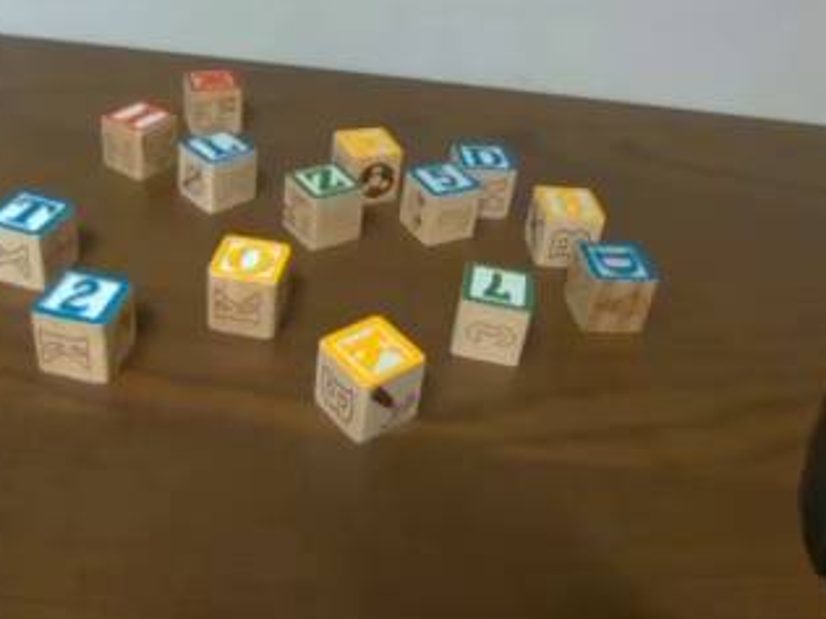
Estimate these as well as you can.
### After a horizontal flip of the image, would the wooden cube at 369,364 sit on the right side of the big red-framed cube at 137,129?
No.

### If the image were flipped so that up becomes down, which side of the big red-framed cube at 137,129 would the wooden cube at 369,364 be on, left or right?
Right.

